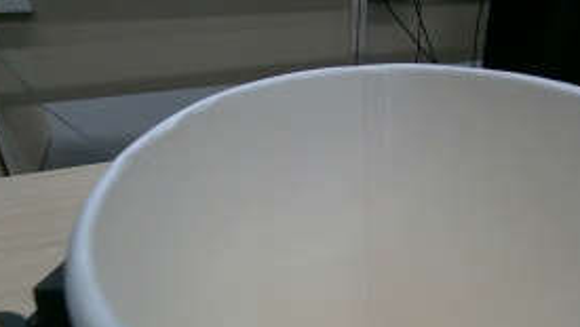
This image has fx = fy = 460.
Prompt: Which has the larger distance to the camera, pixel 494,62 or pixel 439,20?
Response: pixel 439,20

Prompt: How much farther from the viewer is pixel 53,89 than pixel 7,214? Round it.
Response: 1.1m

Prompt: Tell me the distance from the camera to pixel 17,26. Round it.
Response: 1.4m

Prompt: Checking: how far is pixel 30,117 from my camera right now? Round it.
Response: 1.5m

Prompt: Tell me how far into the scene pixel 285,30 sits, measured from the camera. Round it.
Response: 1.6m

Prompt: Estimate, in the real 3D scene, the distance from pixel 494,62 to pixel 285,30. Round it.
Response: 0.7m

